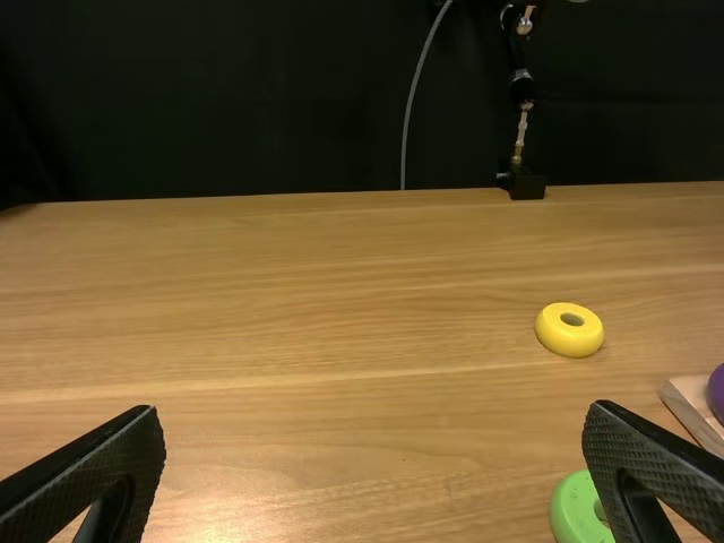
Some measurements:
Seen from the camera, which is farther off, the surface at [194, 24] or the surface at [88, 403]?
1: the surface at [88, 403]
2: the surface at [194, 24]
2
Seen from the camera, which is farther off, the surface at [123, 239] or the surface at [214, 519]?
1: the surface at [123, 239]
2: the surface at [214, 519]
1
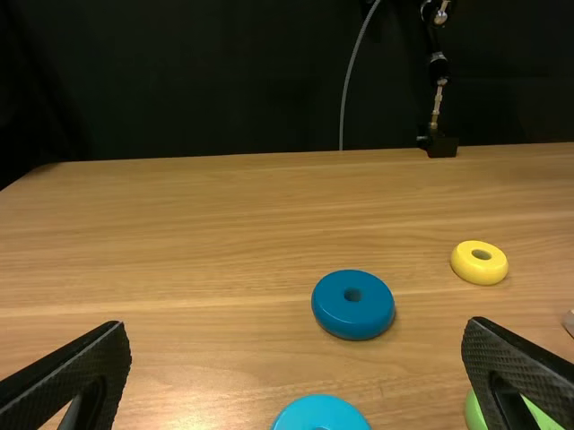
Seen from the camera, which is farther off, the surface at [380, 251] or the surface at [141, 22]?
1: the surface at [380, 251]
2: the surface at [141, 22]
2
Seen from the camera, which is farther off, the surface at [299, 289] or the surface at [486, 407]?
1: the surface at [299, 289]
2: the surface at [486, 407]
1
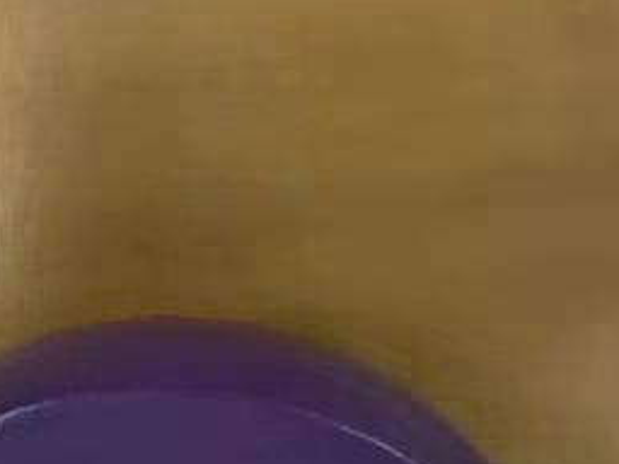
Seen from the camera, which is farther off, the surface at [385, 73] or the surface at [20, 409]?
1: the surface at [20, 409]
2: the surface at [385, 73]
2
